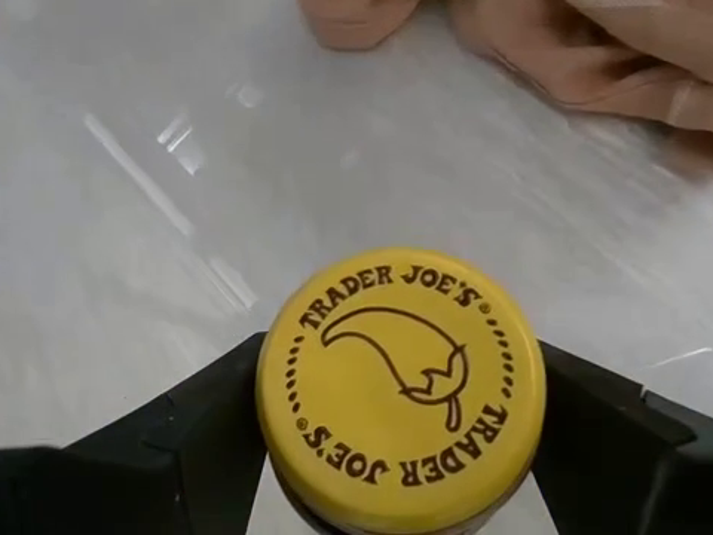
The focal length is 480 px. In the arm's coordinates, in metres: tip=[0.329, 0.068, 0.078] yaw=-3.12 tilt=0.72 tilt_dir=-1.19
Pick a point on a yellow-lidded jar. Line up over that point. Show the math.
Yellow-lidded jar: at (400, 390)
Where the gripper would land: (397, 350)
Gap right in the image ≈ 0.007 m
Gap up in the image ≈ -0.010 m
Image right, in the arm's axes = (cos(yaw), sin(yaw)) = (cos(-3.12), sin(-3.12)) = (-1.000, -0.022)
Image up, in the arm's axes = (-sin(yaw), cos(yaw)) = (0.022, -1.000)
Move = gap right * image right + gap up * image up = 0.007 * (-1.000, -0.022) + (-0.010) * (0.022, -1.000) = (-0.007, 0.010) m
New position = tip + move = (0.329, 0.068) + (-0.007, 0.010) = (0.322, 0.078) m
Distance to move = sqrt((-0.007)^2 + 0.010^2) = 0.012 m
Lined up already (within 0.02 m)? 0.012 < 0.02, so yes
